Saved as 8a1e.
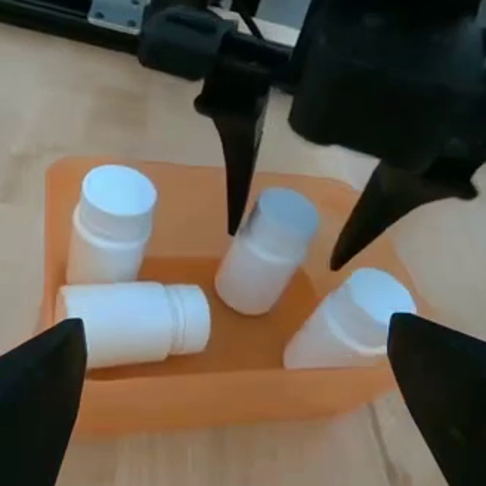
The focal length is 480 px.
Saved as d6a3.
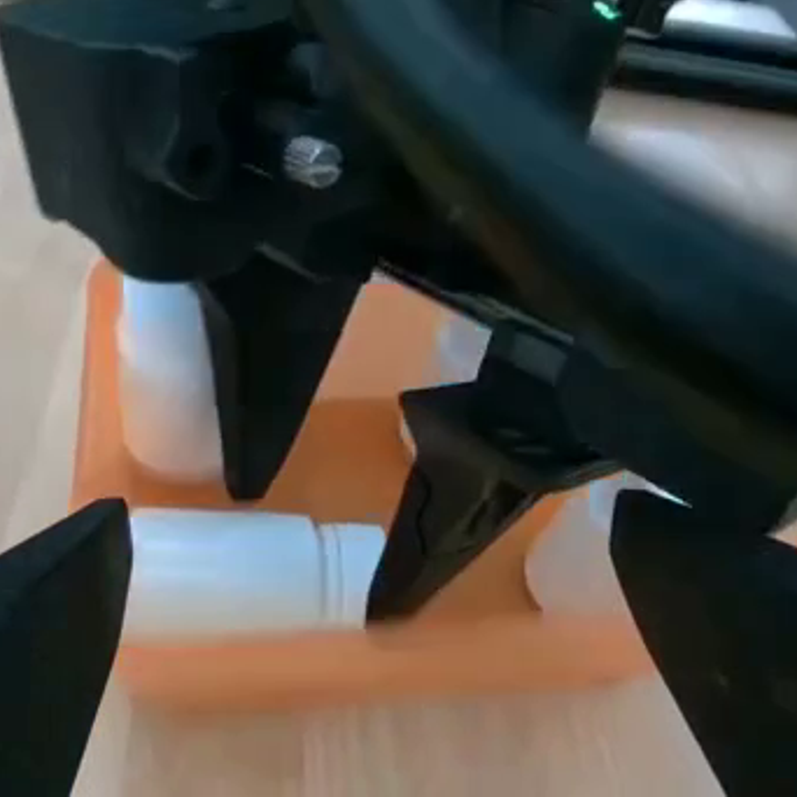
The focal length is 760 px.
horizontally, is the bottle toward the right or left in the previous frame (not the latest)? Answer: left
